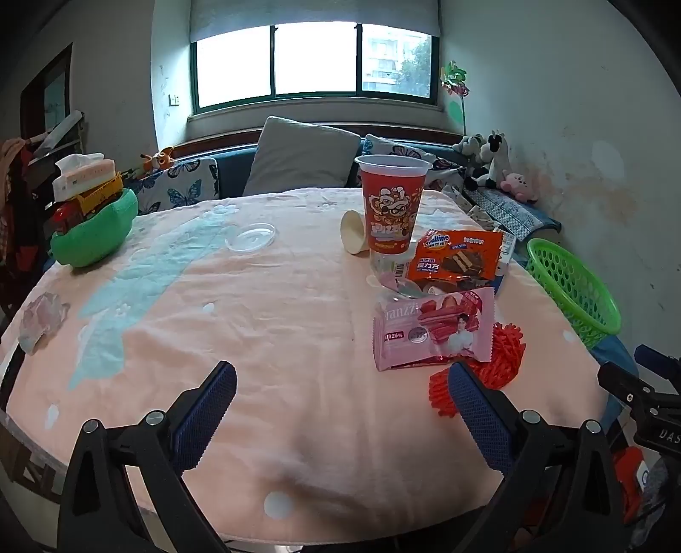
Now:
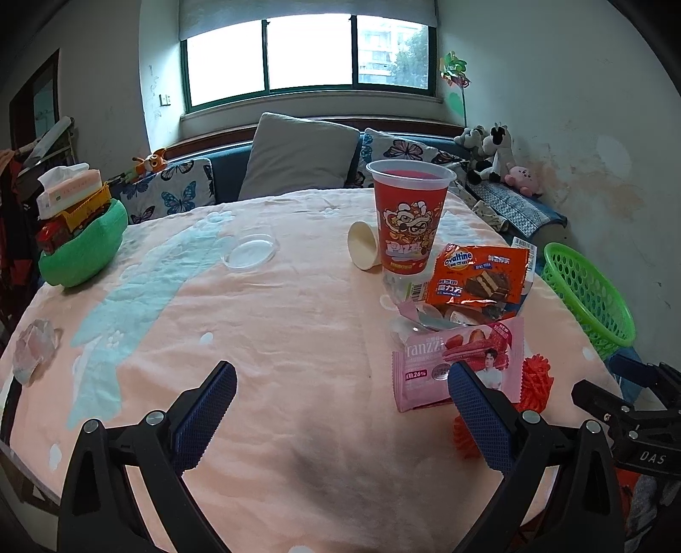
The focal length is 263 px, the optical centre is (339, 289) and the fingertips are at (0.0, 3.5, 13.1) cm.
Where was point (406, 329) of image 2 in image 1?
[388, 300]
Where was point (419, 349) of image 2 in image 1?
[396, 313]
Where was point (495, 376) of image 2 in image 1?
[467, 337]
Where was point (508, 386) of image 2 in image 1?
[479, 346]
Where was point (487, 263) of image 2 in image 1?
[462, 243]
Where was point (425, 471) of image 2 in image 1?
[402, 424]
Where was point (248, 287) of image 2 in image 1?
[250, 266]
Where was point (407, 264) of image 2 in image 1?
[389, 244]
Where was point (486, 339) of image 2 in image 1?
[458, 305]
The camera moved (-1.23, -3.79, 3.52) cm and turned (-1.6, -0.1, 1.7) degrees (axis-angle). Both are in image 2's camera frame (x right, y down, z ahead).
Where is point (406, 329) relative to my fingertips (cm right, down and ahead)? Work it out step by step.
Same point in image 1: (388, 300)
Lens distortion: small
Corrected for the turn = (388, 300) rotated by (1.6, 0.1, -1.7) degrees = (389, 291)
Parallax in y = 291 - 329 = -38 px
Pixels from centre = 291 - 289 = 2 px
Depth = (focal length * move down - pixels from centre * move ahead) / parallax = (263 * (-3.79) - 2 * 3.52) / (-38) = (-996.77 - 7.04) / (-38) = -1003.81 / (-38) = 26.4 cm
Right of the camera ~ 6.9 cm
Down from the camera ~ 4.1 cm
From the fingertips = (right, down, depth) - fingertips = (6.9, 4.1, 26.4) - (0.0, 3.5, 13.1) = (6.9, 0.6, 13.3) cm
Between the fingers? no
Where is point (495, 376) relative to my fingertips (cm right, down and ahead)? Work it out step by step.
Same point in image 1: (467, 337)
Lens distortion: too large to triangulate
Depth ~ 18.2 cm
Right of the camera ~ 13.0 cm
Down from the camera ~ 7.2 cm
From the fingertips = (right, down, depth) - fingertips = (13.0, 7.2, 18.2) - (0.0, 3.5, 13.1) = (13.0, 3.7, 5.1) cm
Between the fingers? no
